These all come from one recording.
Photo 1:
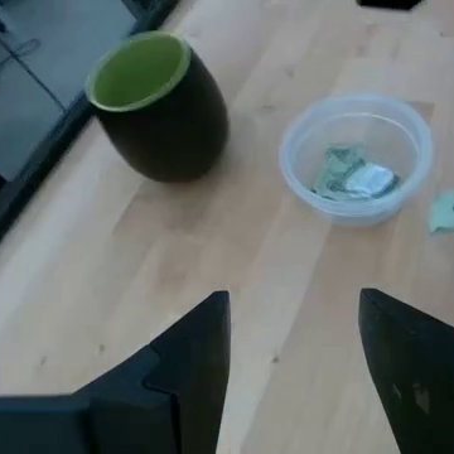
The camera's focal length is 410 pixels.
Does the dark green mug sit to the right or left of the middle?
left
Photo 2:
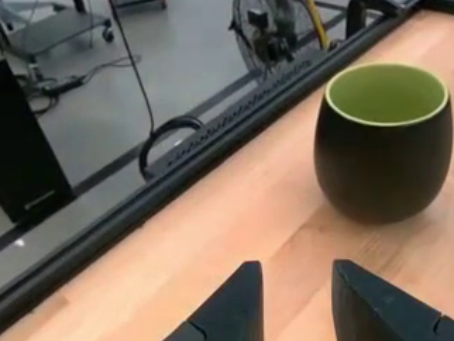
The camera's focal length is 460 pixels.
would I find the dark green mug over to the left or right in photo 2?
right
